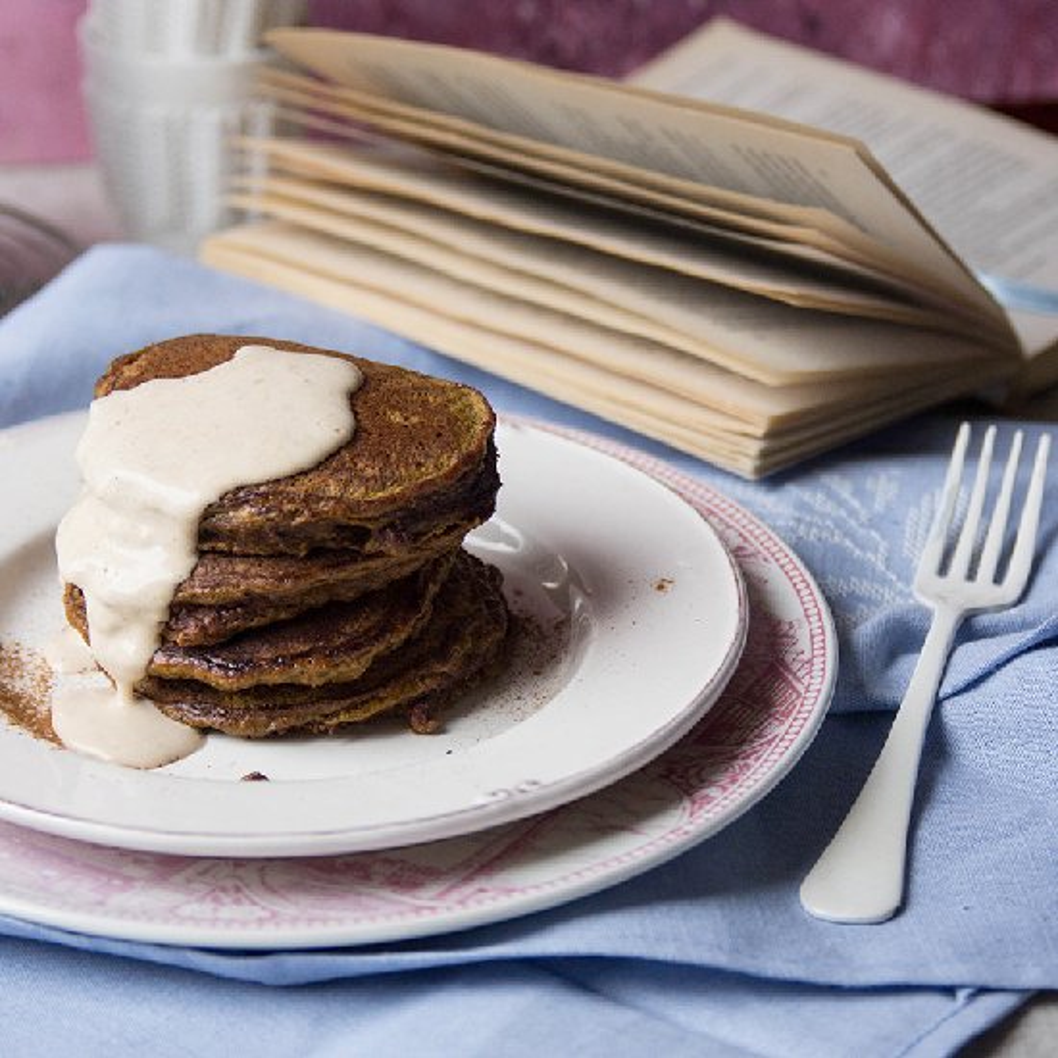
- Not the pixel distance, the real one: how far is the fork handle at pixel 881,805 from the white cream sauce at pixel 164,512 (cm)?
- roughly 14.6 cm
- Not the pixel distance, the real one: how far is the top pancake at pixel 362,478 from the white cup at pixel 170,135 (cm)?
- roughly 32.7 cm
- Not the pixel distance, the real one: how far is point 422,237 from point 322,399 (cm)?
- roughly 21.7 cm
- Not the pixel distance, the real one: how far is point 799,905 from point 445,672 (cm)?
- roughly 8.9 cm
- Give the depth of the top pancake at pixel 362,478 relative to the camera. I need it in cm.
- roughly 51.9 cm
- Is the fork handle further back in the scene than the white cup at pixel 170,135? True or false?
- false
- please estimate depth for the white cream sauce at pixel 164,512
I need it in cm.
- roughly 51.4 cm
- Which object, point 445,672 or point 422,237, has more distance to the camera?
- point 422,237
